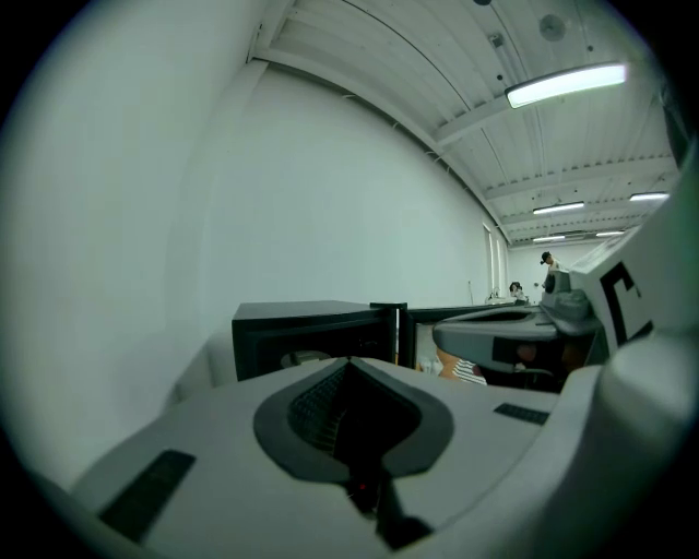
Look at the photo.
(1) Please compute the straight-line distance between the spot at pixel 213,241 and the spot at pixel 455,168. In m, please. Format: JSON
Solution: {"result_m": 2.60}
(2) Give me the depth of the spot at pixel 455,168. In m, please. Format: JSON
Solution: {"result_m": 1.69}
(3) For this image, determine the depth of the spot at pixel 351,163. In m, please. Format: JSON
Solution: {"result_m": 1.00}
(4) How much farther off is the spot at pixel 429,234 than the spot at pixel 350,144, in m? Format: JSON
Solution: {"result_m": 0.38}
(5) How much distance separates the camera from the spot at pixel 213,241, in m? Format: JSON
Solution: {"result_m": 0.60}
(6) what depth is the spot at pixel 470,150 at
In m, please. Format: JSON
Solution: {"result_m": 1.46}
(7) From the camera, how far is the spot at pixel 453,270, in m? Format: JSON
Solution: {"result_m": 1.58}
